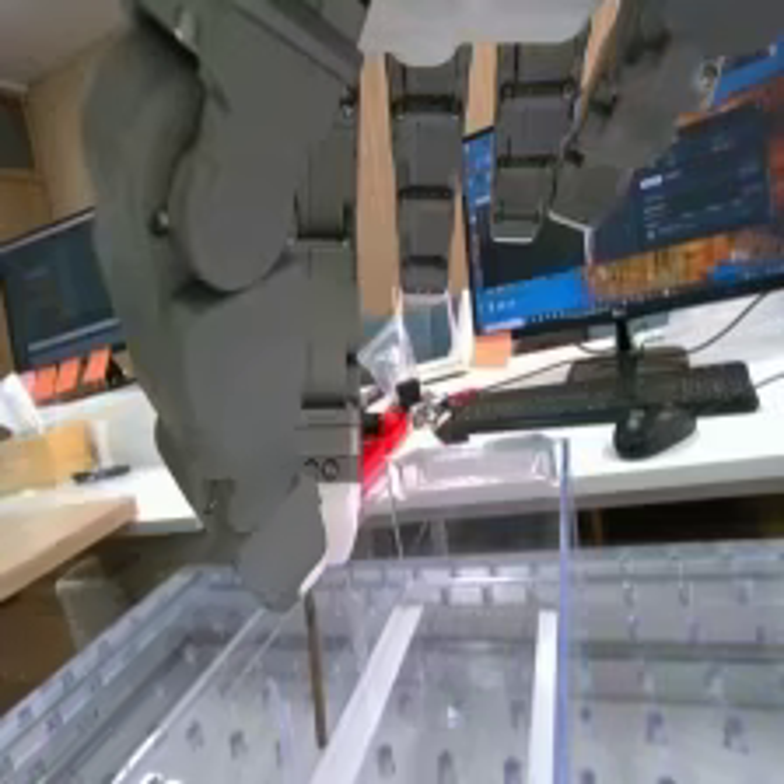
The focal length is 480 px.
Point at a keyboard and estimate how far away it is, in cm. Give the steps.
Pixel: (712, 390)
Endpoints: (451, 417), (750, 386)
Apparent span = √((750 - 451)² + (417 - 386)²) = 301 px
Physical span ≈ 42.5 cm
Distance from the camera = focal length · physical span / apparent span = 480 · 42.5 / 301 = 67.8 cm
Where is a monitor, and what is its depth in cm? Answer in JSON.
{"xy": [57, 306], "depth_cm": 147.9}
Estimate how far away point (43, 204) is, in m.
4.094
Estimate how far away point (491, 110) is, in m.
2.484
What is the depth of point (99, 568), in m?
1.503
